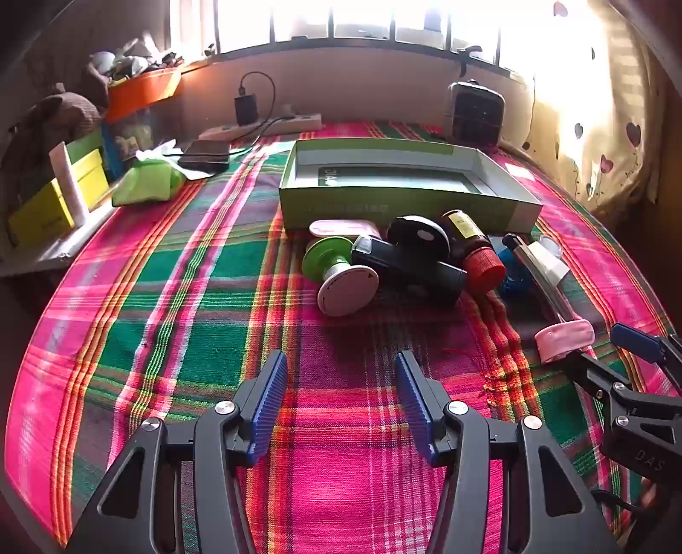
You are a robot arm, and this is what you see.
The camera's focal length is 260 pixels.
(1) If you measured from the camera, would the spot at <138, 204> or the spot at <477, 492> be closer?
Solution: The spot at <477, 492>
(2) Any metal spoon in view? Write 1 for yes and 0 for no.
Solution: 0
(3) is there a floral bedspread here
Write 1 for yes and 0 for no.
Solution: 0
(4) Where in the image do you see a charger, and how far from the camera (in millimeters)?
Solution: <246, 110>, 421 millimeters
